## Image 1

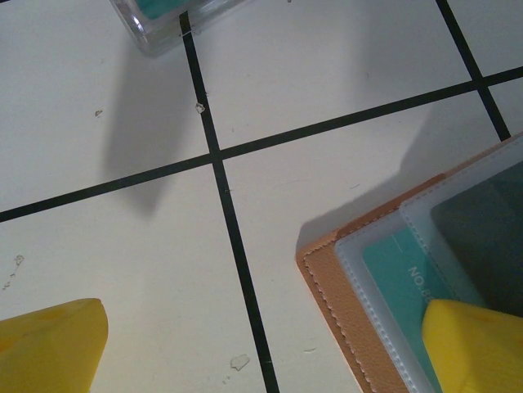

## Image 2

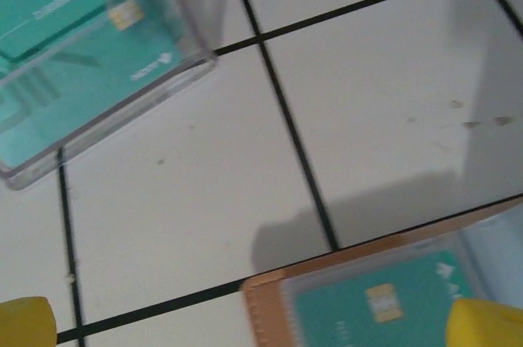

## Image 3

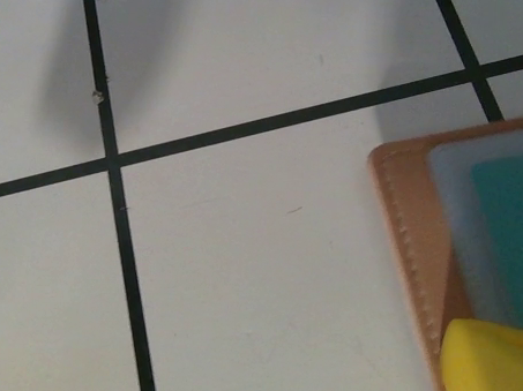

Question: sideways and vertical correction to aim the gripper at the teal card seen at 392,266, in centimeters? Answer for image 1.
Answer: right by 4.0, then up by 0.9

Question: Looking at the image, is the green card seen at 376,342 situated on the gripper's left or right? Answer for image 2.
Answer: right

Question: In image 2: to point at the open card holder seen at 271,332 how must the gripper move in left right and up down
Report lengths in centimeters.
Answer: right by 0.8, then down by 3.6

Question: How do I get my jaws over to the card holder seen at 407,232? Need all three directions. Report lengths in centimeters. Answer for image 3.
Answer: right by 4.5, then up by 1.3, then forward by 2.1

